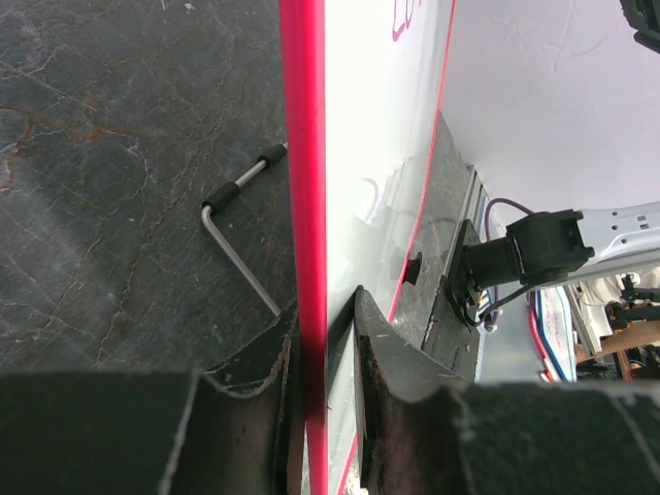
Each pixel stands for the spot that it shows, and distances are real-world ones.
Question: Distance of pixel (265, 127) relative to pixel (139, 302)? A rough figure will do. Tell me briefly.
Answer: Roughly 168 millimeters in a straight line.

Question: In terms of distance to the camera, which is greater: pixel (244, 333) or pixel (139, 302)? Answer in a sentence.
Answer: Pixel (244, 333) is deeper.

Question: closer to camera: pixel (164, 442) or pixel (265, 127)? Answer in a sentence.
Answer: Pixel (164, 442) is nearer the lens.

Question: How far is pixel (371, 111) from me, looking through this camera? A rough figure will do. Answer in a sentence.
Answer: It's about 121 millimeters away.

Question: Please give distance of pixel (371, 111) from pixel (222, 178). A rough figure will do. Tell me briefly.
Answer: Around 157 millimeters.

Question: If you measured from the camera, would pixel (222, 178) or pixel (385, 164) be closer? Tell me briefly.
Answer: Going with pixel (385, 164).

